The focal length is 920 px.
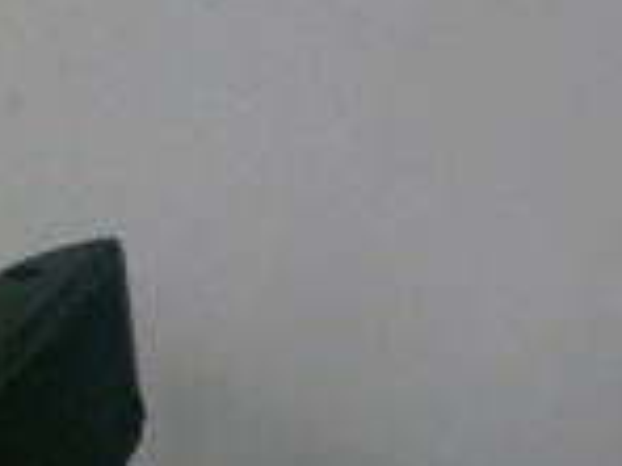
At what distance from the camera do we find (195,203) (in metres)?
0.159

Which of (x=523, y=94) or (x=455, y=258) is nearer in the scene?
(x=455, y=258)

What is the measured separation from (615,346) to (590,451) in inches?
0.81

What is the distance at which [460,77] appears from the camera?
18.5cm

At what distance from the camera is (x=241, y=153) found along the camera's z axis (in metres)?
0.167

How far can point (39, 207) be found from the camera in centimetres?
15.5

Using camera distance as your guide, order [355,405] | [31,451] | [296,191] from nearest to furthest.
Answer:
[31,451], [355,405], [296,191]

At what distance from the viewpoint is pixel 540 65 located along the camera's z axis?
190 mm

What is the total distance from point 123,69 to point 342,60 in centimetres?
4.2

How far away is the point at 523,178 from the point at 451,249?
0.079 ft

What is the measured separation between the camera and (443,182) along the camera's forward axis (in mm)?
167

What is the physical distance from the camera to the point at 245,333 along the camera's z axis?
144 mm

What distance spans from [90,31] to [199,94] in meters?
0.026

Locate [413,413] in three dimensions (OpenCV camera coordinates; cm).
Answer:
(1.6, 2.7, 13.8)

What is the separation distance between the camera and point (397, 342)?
0.145 meters

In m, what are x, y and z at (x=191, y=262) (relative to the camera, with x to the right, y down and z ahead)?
(-0.019, 0.005, 0.151)

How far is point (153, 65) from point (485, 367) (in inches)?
3.35

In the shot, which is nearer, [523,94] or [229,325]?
[229,325]

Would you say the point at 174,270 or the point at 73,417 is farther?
the point at 174,270

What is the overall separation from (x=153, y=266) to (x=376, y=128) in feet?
0.166

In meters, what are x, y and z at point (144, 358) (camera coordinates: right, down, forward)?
(-0.024, 0.019, 0.140)

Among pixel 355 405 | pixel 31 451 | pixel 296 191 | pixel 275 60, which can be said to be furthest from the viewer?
pixel 275 60

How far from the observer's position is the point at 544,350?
146 mm
